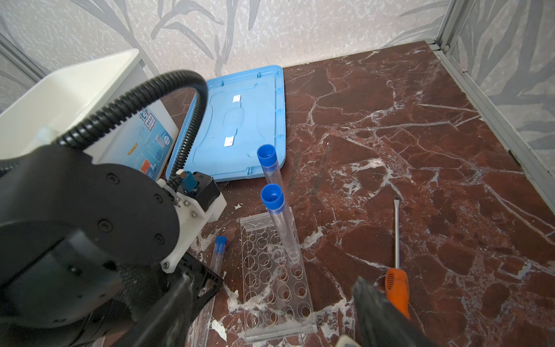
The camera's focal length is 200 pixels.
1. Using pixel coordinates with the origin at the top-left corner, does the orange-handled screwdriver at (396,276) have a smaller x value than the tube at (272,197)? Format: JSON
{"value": "no"}
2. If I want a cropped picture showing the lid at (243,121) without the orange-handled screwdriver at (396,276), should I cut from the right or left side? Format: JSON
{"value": "right"}
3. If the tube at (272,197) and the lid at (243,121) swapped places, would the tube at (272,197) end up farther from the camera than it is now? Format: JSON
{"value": "yes"}
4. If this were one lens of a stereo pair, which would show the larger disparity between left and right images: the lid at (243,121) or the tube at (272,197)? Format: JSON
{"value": "the tube"}
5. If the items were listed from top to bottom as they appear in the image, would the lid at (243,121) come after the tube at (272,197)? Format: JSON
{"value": "no"}
